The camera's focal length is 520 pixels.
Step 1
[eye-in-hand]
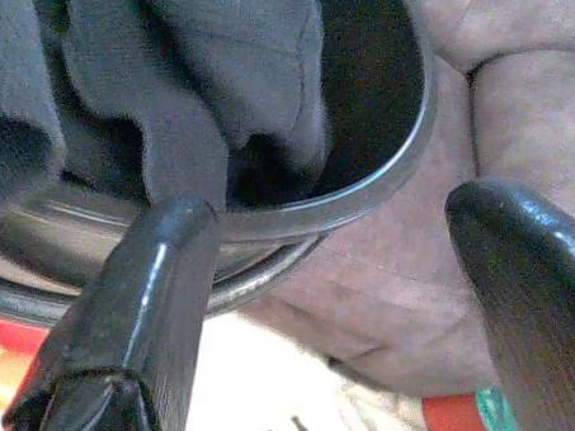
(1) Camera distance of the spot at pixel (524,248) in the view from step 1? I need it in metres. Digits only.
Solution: 0.078
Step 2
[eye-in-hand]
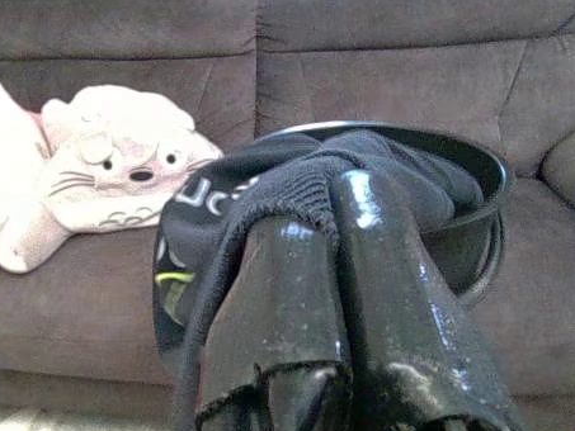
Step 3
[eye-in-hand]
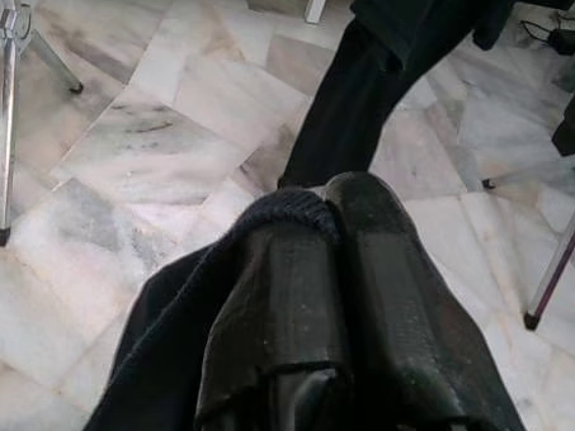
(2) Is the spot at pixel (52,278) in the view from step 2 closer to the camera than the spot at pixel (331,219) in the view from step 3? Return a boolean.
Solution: false
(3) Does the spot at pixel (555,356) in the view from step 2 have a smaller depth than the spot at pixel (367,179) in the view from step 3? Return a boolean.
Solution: false
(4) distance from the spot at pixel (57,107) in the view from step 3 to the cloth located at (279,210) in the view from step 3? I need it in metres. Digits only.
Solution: 1.151
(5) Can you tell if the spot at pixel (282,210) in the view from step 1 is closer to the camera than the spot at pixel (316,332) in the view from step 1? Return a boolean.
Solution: true
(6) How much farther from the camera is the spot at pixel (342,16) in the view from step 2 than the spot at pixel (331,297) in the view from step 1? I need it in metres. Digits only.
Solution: 0.488
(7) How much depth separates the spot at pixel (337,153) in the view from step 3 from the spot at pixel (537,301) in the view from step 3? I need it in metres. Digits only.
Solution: 0.190
